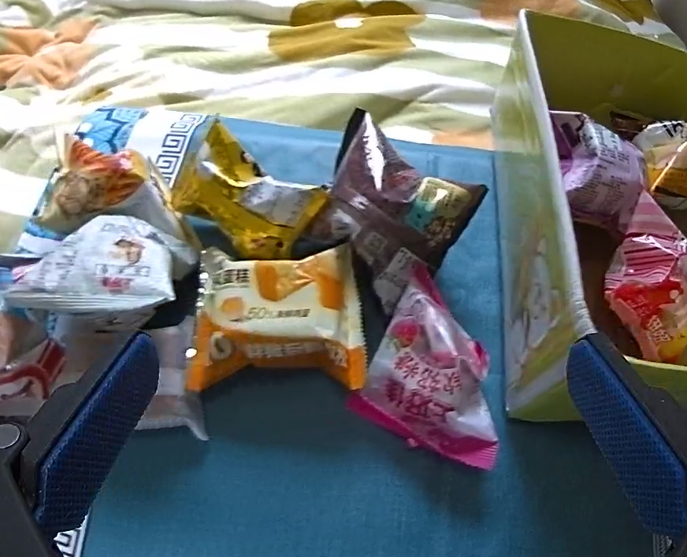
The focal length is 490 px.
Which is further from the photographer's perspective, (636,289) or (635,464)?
(636,289)

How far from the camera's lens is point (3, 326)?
259 mm

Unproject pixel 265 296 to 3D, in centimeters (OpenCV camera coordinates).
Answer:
(-4.9, 1.2, 30.2)

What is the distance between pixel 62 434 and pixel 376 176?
0.921 feet

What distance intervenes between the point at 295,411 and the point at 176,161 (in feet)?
0.824

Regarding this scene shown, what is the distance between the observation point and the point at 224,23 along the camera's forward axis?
0.825 m

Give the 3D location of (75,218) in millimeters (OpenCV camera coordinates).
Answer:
(-187, -35, 299)

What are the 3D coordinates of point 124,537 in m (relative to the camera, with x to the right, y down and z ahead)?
(-0.145, 0.181, 0.269)

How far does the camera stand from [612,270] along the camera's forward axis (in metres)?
0.327

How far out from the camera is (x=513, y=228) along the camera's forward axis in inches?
13.45

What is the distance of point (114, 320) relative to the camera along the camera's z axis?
0.297 m

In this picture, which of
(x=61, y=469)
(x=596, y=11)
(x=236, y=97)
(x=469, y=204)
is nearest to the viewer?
(x=61, y=469)

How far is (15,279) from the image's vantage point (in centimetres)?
27.3

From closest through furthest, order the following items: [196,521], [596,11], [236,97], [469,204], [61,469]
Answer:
[61,469] → [196,521] → [469,204] → [236,97] → [596,11]

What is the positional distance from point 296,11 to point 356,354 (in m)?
0.782

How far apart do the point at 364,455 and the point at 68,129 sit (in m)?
0.697

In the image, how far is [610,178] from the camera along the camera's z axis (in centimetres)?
31.0

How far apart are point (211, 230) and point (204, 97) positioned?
1.393ft

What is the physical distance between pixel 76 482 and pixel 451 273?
0.335 metres

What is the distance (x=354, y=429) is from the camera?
0.319 meters

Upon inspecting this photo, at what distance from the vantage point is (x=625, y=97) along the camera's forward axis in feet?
1.305

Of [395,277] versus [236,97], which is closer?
[395,277]

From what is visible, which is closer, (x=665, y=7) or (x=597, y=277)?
(x=597, y=277)
